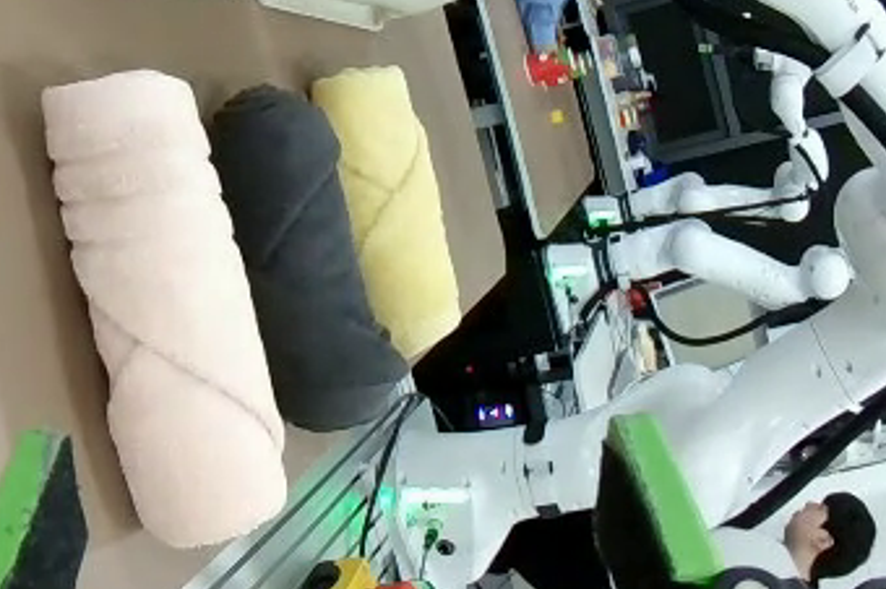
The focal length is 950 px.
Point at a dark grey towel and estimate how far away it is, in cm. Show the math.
Pixel: (337, 366)
Edge pixels: (261, 86), (352, 423)
Size in the image = sqrt((352 - 261)^2 + (423 - 86)^2) = 349 px
Real size ≈ 20.6 cm
Distance = focal length * real size / size in the image = 950 * 20.6 / 349 = 56.1 cm
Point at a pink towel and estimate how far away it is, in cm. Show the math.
Pixel: (157, 261)
Edge pixels: (110, 76), (224, 539)
Size in the image = sqrt((224 - 110)^2 + (539 - 76)^2) = 477 px
Real size ≈ 21.2 cm
Distance = focal length * real size / size in the image = 950 * 21.2 / 477 = 42.2 cm
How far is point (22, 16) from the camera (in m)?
0.44
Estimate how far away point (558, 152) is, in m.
2.35
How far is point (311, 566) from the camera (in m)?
0.85
